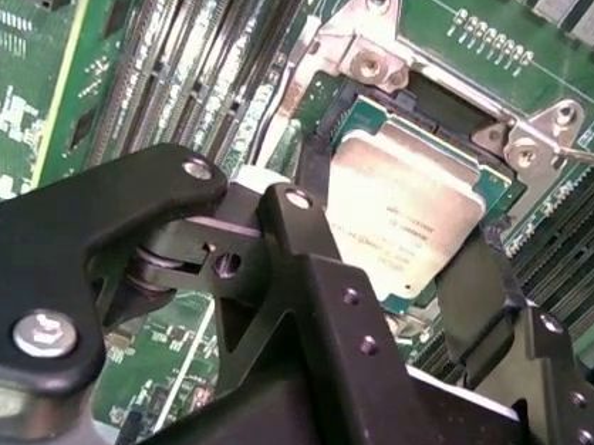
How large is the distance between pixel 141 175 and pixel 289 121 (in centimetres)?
5.9

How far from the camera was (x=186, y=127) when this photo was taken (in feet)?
0.496

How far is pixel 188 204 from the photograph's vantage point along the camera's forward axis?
0.322 feet

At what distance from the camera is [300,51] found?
0.138 m

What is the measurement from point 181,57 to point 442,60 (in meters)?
0.064

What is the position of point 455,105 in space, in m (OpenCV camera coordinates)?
(0.040, -0.030, 0.140)

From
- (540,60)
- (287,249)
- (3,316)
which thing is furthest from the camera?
(540,60)

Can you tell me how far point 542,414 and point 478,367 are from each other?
36mm

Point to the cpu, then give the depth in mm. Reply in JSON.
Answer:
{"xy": [400, 204], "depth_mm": 143}

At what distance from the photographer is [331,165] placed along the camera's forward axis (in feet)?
0.460

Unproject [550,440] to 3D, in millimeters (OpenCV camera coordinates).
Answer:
(37, 32, 78)

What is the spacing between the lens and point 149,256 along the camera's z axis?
0.333 feet

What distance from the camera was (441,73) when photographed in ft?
0.438

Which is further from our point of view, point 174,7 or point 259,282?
point 174,7

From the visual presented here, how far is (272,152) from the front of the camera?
153 millimetres

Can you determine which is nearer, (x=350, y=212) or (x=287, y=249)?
(x=287, y=249)

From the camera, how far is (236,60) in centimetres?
14.1

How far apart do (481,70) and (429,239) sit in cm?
4.5
